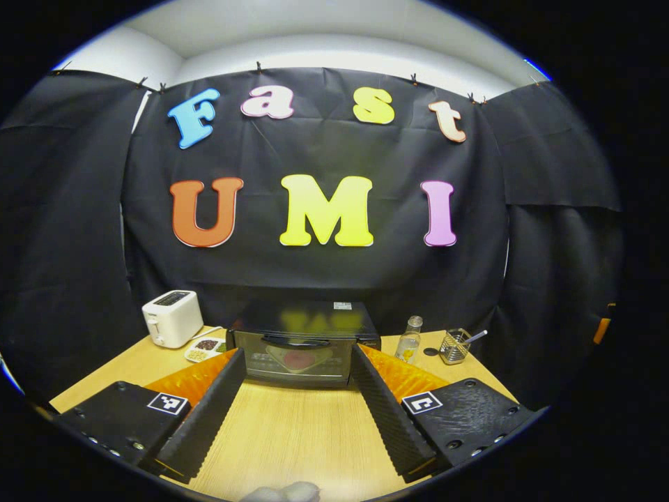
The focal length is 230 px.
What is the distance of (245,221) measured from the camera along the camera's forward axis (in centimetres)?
72.2

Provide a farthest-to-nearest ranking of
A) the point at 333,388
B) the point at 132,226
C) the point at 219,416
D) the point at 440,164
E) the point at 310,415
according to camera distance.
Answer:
the point at 440,164
the point at 132,226
the point at 333,388
the point at 310,415
the point at 219,416

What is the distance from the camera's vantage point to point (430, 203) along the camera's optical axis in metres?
0.778

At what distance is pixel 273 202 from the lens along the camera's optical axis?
737 mm

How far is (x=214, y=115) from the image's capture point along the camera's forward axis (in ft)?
2.129

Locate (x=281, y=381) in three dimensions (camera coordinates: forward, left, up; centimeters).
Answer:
(40.7, 10.6, -33.1)

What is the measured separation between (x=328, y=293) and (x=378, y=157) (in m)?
0.603

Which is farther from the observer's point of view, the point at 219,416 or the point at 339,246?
the point at 339,246

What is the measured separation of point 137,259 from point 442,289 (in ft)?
4.067

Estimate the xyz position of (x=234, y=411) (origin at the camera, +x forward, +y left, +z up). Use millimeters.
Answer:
(305, 187, -376)

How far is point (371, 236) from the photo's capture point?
2.575ft

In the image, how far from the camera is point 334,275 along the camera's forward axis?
77.0 cm

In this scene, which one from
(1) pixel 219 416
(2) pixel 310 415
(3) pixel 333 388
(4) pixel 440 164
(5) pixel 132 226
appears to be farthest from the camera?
(4) pixel 440 164

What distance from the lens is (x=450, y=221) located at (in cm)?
79.5

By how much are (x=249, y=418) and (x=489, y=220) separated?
44.32 inches

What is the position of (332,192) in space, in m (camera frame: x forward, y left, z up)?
(0.770, 0.005, 0.235)

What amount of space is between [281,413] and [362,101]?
1.197 metres

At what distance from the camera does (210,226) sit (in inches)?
27.60

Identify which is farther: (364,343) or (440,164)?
(440,164)

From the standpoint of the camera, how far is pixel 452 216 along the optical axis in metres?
0.794

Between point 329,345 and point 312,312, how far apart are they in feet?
0.406

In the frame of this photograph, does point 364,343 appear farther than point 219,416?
Yes

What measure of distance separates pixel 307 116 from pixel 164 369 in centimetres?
107.6
